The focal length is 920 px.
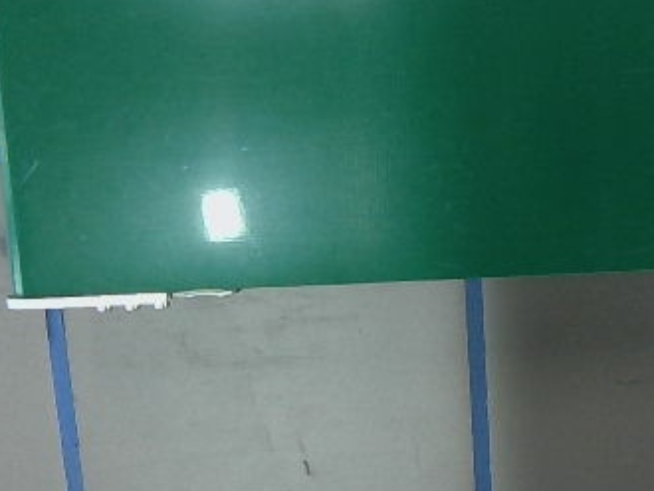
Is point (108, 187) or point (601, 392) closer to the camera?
point (108, 187)

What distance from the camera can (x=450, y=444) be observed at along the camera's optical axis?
0.529m

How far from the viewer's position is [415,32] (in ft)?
1.419

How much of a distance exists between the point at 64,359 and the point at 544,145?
0.991 feet

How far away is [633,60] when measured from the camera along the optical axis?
0.421 m

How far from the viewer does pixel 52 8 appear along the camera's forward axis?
451 mm

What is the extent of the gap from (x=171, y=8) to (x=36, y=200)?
11.4 cm

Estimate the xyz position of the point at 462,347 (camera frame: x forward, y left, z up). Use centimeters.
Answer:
(52.0, -7.8, -5.9)

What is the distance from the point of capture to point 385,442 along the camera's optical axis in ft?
1.751

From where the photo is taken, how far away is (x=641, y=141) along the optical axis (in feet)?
1.395

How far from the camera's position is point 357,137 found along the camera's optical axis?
44.2cm

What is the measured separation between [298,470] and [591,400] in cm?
17.6

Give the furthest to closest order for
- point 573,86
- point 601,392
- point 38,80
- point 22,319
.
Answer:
point 22,319, point 601,392, point 38,80, point 573,86

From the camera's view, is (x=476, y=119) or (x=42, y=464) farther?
(x=42, y=464)

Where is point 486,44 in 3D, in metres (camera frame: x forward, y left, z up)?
(0.429, -0.075, 0.095)

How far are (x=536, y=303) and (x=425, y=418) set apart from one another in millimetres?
93

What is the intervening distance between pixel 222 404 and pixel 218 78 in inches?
7.76

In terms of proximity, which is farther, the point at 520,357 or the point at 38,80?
the point at 520,357

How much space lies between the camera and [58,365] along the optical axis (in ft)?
1.804

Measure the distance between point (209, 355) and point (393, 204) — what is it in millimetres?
160

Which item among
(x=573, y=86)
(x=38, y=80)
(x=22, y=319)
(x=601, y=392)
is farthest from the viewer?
(x=22, y=319)

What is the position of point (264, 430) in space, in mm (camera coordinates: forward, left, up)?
(541, 36, -108)

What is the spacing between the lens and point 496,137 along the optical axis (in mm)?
434
